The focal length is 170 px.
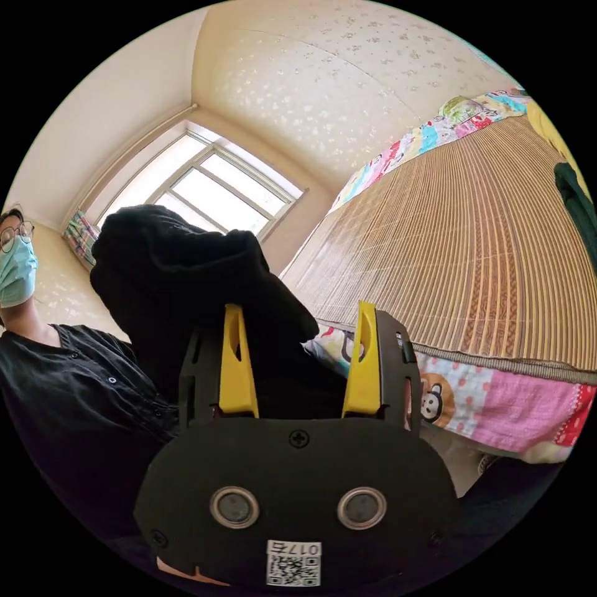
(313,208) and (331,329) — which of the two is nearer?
(331,329)

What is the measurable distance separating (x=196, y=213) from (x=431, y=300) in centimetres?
223.9

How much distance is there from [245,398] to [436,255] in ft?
1.181

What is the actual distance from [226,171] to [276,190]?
72.6 centimetres

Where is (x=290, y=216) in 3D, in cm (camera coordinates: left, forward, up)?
(8.5, 181.2, 97.8)

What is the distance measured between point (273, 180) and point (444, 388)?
2.485m

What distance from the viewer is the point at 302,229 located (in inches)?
72.10

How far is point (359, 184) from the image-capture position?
1138 mm

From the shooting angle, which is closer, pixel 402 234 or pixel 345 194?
pixel 402 234

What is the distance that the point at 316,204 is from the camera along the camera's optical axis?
1.887m

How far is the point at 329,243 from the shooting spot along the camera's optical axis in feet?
2.723

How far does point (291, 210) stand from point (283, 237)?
363mm

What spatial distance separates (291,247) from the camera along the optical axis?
1.798 m

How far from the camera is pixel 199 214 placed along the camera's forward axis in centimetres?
166.0

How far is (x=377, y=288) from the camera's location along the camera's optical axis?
13.70 inches

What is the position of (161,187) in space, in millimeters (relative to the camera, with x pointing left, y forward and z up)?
(1673, 1443, 1423)

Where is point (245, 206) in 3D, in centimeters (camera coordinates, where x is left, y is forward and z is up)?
(64.0, 186.3, 117.4)

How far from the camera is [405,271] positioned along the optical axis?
0.305m

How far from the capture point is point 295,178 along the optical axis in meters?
1.831

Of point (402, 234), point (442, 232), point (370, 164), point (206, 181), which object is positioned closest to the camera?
point (442, 232)

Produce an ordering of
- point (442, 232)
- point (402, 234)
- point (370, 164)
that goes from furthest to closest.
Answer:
point (370, 164) → point (402, 234) → point (442, 232)

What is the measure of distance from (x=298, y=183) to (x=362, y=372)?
2.332 metres
